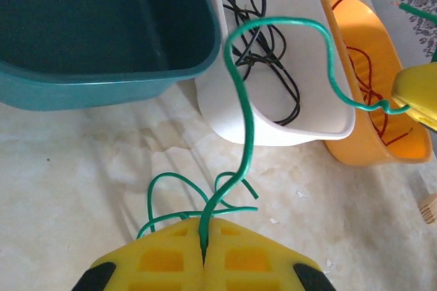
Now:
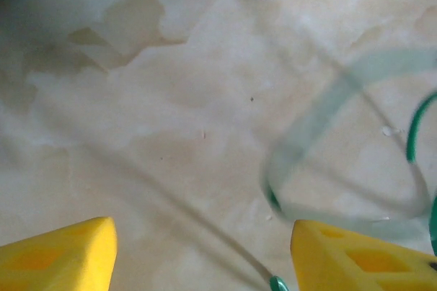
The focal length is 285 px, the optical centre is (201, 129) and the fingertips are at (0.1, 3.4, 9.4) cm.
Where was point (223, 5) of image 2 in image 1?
[211, 137]
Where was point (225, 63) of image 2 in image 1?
[206, 164]
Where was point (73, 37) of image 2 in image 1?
[142, 131]
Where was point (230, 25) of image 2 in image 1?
[211, 147]
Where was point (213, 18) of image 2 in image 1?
[205, 142]
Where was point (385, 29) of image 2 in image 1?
[276, 170]
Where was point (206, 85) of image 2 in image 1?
[196, 173]
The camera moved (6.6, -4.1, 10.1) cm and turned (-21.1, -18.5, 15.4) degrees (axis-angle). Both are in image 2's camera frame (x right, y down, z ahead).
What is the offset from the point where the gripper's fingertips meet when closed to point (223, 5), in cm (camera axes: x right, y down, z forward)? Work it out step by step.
In image 1: (211, 137)
Lens distortion: small
Corrected for the turn = (211, 137) rotated by (21.1, 18.5, -15.4) degrees = (298, 8)
Parallax in x = 298 - 223 = 75 px
Pixels from centre = 298 - 201 = 97 px
Depth = (focal length * move right - pixels from centre * move ahead) / parallax = (285 * 6.6 - 97 * 10.1) / 75 = (1881 - 979.7) / 75 = 901.3 / 75 = 12.0 cm
Right of the camera = (x - centre x) * depth / focal length = (223 - 201) * 12.0 / 285 = 0.9 cm
Down from the camera = (y - centre y) * depth / focal length = (5 - 129) * 12.0 / 285 = -5.2 cm
Offset = (right, down, depth) - fingertips = (0.9, -5.2, 12.0) - (0.1, 3.4, 9.4) = (0.8, -8.6, 2.6) cm
Is that point where the fingertips would close? no
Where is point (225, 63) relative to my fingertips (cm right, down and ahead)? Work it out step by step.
In image 1: (206, 164)
Lens distortion: small
Corrected for the turn = (206, 164) rotated by (21.1, 18.5, -15.4) degrees = (298, 40)
Parallax in x = 298 - 225 = 73 px
Pixels from centre = 298 - 201 = 97 px
Depth = (focal length * move right - pixels from centre * move ahead) / parallax = (285 * 6.6 - 97 * 10.1) / 73 = (1881 - 979.7) / 73 = 901.3 / 73 = 12.3 cm
Right of the camera = (x - centre x) * depth / focal length = (225 - 201) * 12.3 / 285 = 1.0 cm
Down from the camera = (y - centre y) * depth / focal length = (63 - 129) * 12.3 / 285 = -2.8 cm
Offset = (right, down, depth) - fingertips = (1.0, -2.8, 12.3) - (0.1, 3.4, 9.4) = (0.9, -6.2, 2.9) cm
Is that point where the fingertips would close? no
